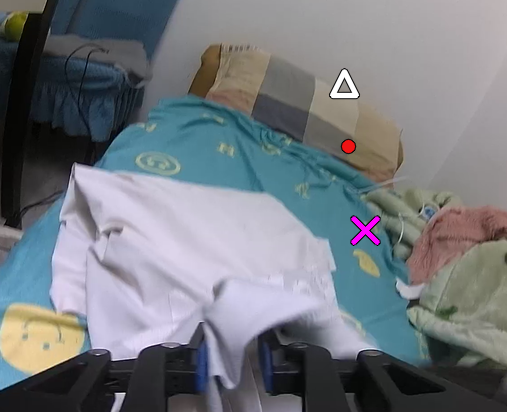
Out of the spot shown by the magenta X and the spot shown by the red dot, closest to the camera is the spot shown by the magenta X.
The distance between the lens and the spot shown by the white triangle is 124.4 centimeters.
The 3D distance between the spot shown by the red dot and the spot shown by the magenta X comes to 42.1 centimeters.
